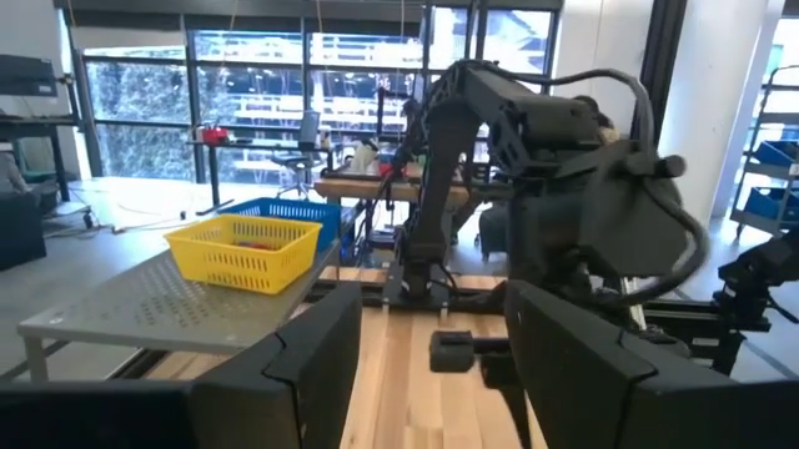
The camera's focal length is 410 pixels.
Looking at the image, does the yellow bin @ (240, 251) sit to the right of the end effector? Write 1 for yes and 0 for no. 0
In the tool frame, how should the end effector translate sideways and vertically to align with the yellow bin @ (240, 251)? left by 0.187 m, then down by 0.118 m
